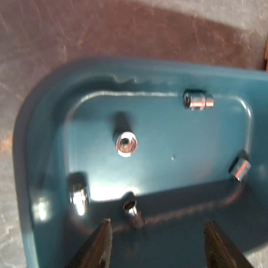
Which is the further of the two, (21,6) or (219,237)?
(21,6)

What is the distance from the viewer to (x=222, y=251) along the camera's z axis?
2.60 inches

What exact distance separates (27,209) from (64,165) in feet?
0.198

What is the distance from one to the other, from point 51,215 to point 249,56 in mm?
253

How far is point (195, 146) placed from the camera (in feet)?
0.627

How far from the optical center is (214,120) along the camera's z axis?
7.49 inches

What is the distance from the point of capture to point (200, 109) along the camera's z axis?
6.74 inches

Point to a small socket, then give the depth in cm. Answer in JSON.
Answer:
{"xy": [133, 211], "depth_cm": 17.2}

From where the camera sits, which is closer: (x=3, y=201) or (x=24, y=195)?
(x=24, y=195)

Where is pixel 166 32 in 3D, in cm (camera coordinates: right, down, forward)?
(3.3, -9.3, 16.3)

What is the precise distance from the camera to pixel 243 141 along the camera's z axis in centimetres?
20.6

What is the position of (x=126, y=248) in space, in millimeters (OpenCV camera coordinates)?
(-6, 103, 166)

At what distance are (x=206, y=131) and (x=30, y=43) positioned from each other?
183mm

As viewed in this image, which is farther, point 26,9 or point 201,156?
point 201,156

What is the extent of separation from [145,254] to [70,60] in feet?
0.577

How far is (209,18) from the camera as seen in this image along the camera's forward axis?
17.0 centimetres

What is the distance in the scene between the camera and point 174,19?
6.41 inches

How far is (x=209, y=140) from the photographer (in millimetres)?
194
